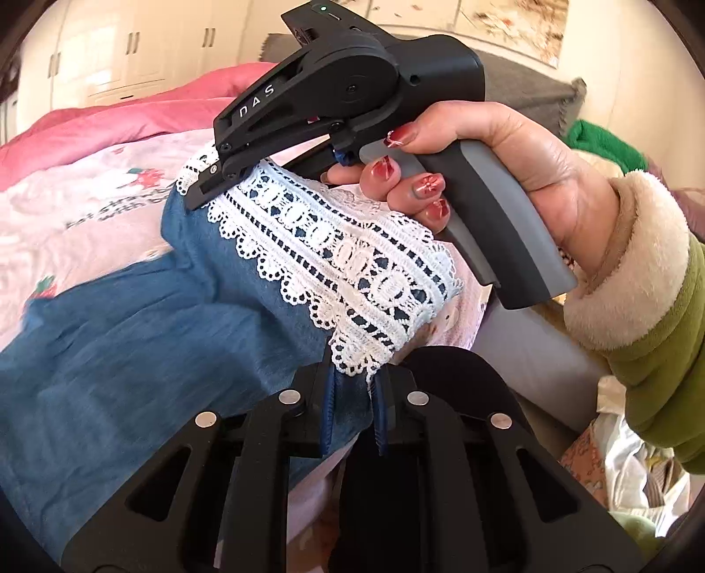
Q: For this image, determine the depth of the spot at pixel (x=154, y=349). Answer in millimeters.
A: 138 mm
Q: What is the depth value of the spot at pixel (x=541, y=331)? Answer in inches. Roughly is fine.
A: 21 in
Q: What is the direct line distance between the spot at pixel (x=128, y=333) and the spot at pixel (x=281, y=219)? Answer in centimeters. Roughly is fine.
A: 14 cm
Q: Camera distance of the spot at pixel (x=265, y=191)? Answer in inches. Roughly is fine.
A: 6 in
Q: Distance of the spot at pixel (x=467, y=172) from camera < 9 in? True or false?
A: True
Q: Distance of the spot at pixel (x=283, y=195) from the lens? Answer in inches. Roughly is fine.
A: 5 in
